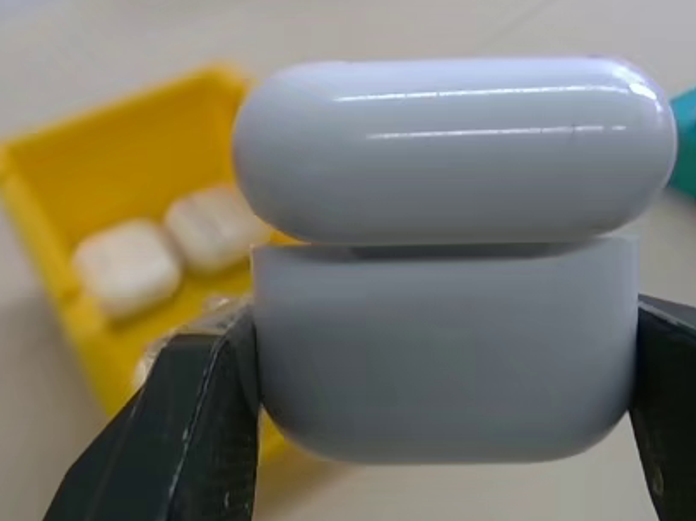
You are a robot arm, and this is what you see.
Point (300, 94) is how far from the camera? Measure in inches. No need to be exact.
~3 inches
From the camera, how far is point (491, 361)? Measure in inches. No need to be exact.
~3 inches
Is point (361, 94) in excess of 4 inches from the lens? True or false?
false
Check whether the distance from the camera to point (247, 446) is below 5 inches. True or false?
true
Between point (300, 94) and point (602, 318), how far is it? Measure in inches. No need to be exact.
~2 inches
